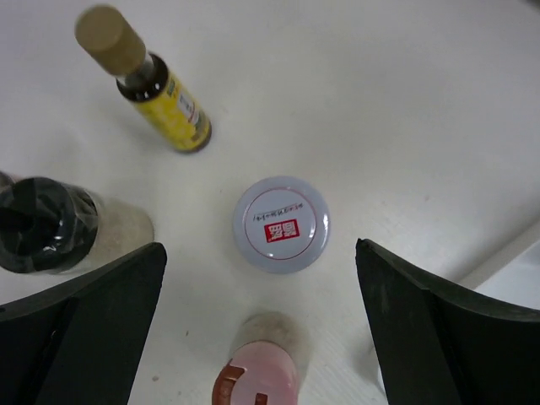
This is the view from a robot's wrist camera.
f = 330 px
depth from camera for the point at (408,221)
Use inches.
Its depth is about 11.4 inches.

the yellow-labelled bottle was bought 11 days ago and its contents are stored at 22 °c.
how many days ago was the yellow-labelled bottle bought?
it was bought 11 days ago.

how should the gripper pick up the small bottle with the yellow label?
grip it gently around the body and keep it upright so it doesn't tip over.

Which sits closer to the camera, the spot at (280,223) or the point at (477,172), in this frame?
That would be the spot at (280,223).

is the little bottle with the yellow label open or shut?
shut, cap on

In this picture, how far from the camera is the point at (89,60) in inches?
Its depth is about 13.7 inches.

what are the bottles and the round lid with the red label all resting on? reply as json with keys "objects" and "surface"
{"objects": "bottles and round lid with red label", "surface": "white tabletop"}

